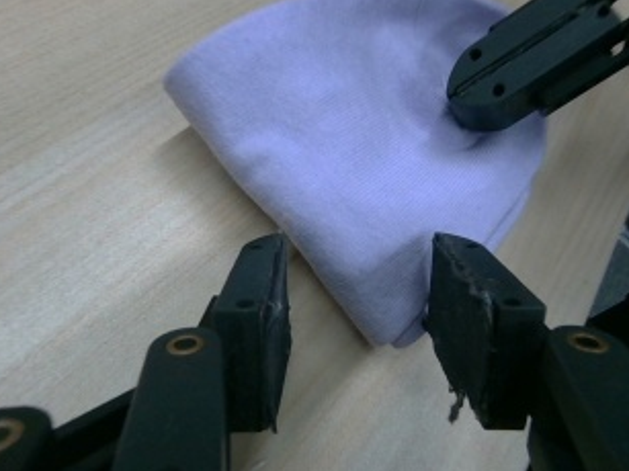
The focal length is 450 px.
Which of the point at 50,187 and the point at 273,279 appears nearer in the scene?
the point at 273,279

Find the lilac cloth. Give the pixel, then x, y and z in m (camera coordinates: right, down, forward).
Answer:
(373, 166), at (0.014, -0.016, 0.104)

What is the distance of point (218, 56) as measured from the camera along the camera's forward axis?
92mm

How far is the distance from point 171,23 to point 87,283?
0.279ft

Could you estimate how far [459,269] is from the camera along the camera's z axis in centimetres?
8.0

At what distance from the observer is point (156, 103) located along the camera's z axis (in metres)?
0.125

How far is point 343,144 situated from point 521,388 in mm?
63

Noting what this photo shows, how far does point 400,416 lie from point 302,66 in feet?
0.307

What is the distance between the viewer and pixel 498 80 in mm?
107

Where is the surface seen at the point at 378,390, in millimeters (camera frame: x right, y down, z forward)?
(16, 40, 113)

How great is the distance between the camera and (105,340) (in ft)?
0.317

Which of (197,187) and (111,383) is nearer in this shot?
(111,383)

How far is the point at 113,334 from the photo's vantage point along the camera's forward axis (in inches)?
3.85

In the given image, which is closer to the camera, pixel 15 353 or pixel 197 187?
pixel 15 353

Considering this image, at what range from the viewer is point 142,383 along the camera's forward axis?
0.057 meters

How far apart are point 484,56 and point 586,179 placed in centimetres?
9.8

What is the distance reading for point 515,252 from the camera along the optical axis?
0.148 meters

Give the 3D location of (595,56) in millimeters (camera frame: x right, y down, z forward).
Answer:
(66, -42, 103)
